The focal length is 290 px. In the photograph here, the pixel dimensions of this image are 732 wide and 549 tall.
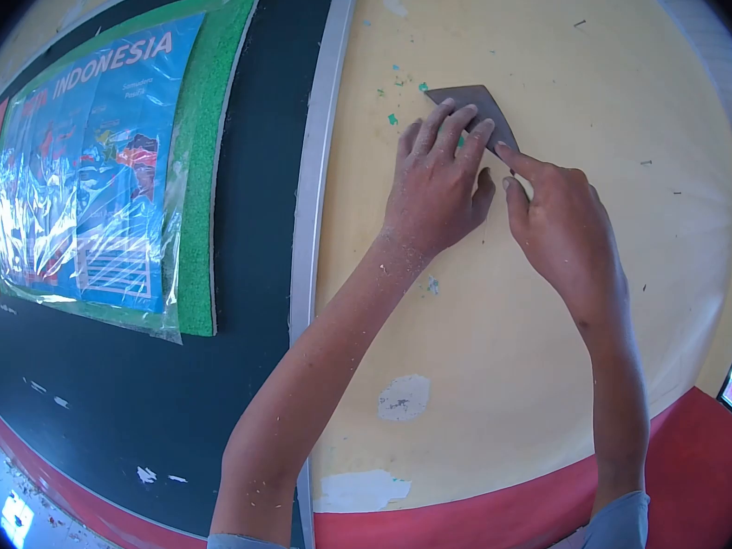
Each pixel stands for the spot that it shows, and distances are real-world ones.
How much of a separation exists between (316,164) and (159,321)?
0.741ft

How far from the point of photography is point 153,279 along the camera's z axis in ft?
0.76

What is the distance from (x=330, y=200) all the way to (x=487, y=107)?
0.19m

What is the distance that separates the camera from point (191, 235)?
0.24 m

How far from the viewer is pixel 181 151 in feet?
0.70

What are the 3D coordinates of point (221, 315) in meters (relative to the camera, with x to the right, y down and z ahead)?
(-0.152, 0.042, 0.274)

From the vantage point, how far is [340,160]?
25.9 centimetres

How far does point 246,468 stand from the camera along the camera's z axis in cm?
16.7

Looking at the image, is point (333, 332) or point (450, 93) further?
point (450, 93)

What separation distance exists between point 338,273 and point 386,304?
7.5cm

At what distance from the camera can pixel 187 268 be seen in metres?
0.24

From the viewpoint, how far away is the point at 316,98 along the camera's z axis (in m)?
0.23

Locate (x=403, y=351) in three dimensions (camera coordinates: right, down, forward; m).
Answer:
(0.043, 0.089, 0.323)

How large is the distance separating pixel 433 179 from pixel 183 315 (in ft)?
0.90

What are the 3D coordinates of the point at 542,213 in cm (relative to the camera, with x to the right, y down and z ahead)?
(11.0, -3.9, 15.1)

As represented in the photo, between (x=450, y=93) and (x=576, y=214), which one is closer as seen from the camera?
(x=576, y=214)

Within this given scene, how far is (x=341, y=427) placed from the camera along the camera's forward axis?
13.68 inches

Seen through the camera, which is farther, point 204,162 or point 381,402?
point 381,402

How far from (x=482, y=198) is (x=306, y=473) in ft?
1.42

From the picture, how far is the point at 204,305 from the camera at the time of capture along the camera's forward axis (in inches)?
10.03

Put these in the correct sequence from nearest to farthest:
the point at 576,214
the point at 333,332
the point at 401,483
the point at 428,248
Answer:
the point at 576,214 → the point at 333,332 → the point at 428,248 → the point at 401,483

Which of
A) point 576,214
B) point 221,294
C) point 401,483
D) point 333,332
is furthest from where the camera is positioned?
point 401,483

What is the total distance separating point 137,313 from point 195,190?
0.482 ft
